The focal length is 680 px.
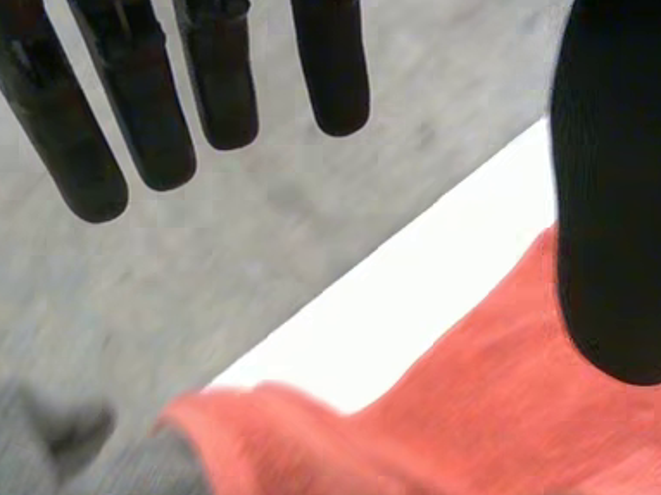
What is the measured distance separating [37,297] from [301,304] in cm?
26.9

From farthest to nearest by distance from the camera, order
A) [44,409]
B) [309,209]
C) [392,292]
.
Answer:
[309,209] → [392,292] → [44,409]

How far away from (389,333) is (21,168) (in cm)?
37.9

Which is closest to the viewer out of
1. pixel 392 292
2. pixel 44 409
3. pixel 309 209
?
pixel 44 409

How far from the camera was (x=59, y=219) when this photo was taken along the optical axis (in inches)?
25.55

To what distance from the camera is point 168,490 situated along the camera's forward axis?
240 mm

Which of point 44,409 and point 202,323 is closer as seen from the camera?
point 44,409

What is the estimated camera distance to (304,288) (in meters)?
0.75

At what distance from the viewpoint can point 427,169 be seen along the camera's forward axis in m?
0.80

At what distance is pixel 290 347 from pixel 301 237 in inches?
5.62

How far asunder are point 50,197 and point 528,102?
56.7 centimetres

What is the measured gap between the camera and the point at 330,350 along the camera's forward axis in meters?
0.58

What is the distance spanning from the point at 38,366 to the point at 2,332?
0.154ft

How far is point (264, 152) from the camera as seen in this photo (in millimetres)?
725

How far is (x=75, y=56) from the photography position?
0.65m

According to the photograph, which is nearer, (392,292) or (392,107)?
(392,292)

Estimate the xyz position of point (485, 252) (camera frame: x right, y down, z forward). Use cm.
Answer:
(13.0, 0.5, 57.1)

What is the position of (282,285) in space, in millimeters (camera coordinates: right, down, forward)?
(-52, 42, 735)

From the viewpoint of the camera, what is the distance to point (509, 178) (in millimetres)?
711

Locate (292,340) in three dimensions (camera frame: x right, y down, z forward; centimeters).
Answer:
(-3.7, 9.2, 66.2)

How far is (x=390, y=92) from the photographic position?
2.555ft

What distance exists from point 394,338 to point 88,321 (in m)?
0.32

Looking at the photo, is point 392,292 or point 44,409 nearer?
point 44,409
